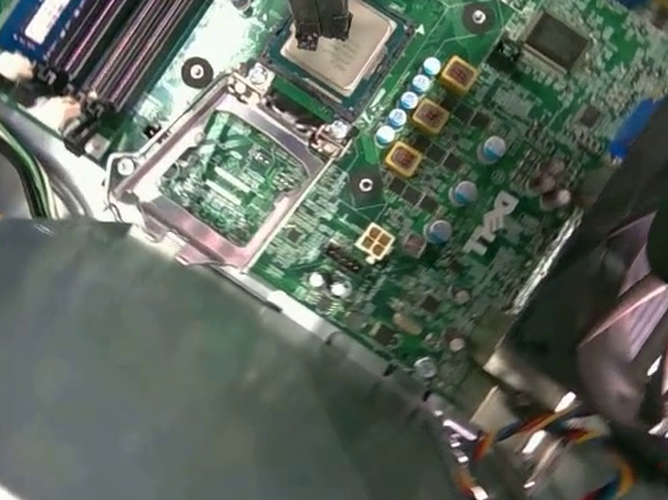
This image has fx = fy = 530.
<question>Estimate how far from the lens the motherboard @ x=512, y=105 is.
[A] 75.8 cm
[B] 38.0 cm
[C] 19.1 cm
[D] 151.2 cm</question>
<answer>C</answer>
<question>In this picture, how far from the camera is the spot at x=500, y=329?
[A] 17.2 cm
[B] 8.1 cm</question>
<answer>A</answer>
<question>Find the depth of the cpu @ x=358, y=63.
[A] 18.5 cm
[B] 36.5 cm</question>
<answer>A</answer>
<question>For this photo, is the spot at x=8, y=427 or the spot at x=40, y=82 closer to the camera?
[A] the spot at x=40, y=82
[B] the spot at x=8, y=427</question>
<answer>B</answer>
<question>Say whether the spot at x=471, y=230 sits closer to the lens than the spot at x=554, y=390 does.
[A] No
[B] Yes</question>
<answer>A</answer>
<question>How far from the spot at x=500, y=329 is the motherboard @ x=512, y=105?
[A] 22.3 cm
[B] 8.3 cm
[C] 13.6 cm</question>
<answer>B</answer>
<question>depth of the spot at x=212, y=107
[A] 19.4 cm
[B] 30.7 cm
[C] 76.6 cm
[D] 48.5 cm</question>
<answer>A</answer>
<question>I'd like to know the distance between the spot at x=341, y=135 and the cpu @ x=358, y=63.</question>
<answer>2.6 cm</answer>
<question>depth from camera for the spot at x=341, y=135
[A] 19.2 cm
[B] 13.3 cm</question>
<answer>A</answer>
